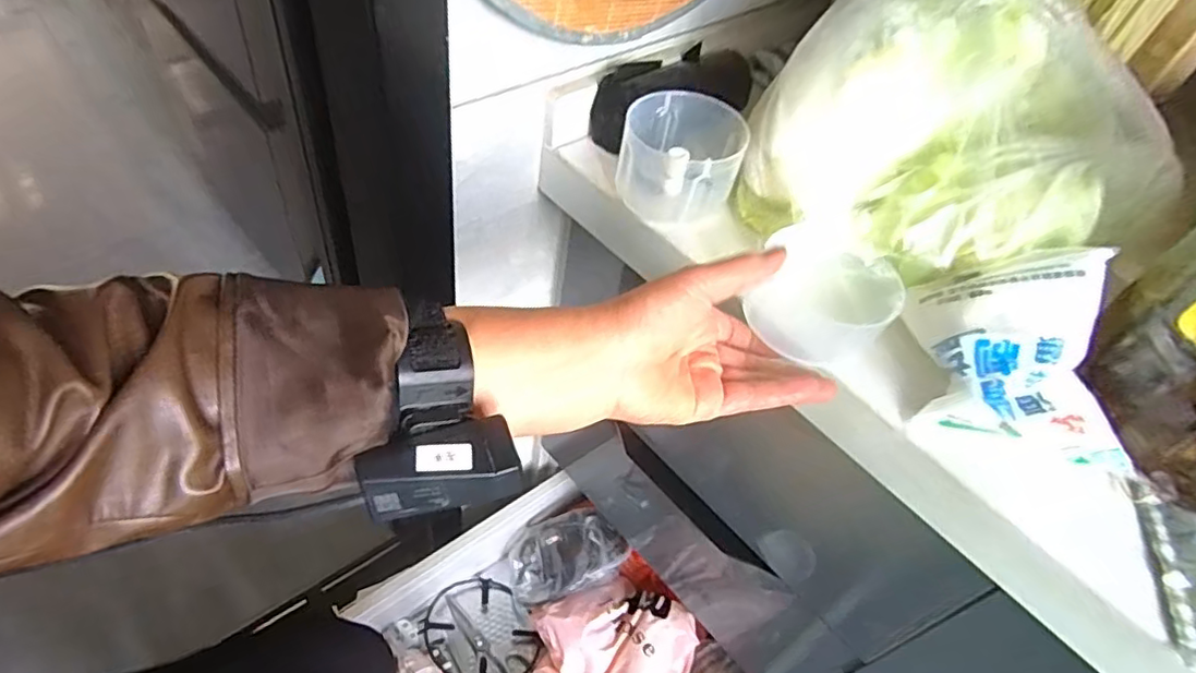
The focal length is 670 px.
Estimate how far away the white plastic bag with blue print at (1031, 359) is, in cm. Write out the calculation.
Edges: (902, 312), (1101, 312)
True size ≈ 11.5 cm
Apparent size = 1101 − 902 = 199 px
Depth = focal length × true size ÷ apparent size = 670 × 11.5 ÷ 199 = 38.7 cm
